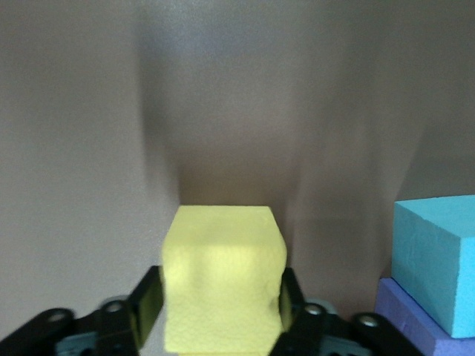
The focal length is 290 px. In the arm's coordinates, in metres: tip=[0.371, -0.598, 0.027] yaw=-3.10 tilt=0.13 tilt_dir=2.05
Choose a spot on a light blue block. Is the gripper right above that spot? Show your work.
Light blue block: at (439, 259)
Where the gripper would land: (221, 289)
Offset right in the picture ≈ 0.121 m
Offset up in the picture ≈ 0.017 m
Picture right, in the arm's axes = (cos(yaw), sin(yaw)) = (cos(-3.10), sin(-3.10)) = (-0.999, -0.042)
Picture up, in the arm's axes = (-sin(yaw), cos(yaw)) = (0.042, -0.999)
Move = offset right * picture right + offset up * picture up = 0.121 * (-0.999, -0.042) + 0.017 * (0.042, -0.999) = (-0.120, -0.022) m
Goal = tip + move = (0.371, -0.598) + (-0.120, -0.022) = (0.251, -0.620) m
Length of the move = sqrt((-0.120)^2 + (-0.022)^2) = 0.122 m
Lined up (within 0.02 m)? 0.122 >= 0.02, so no
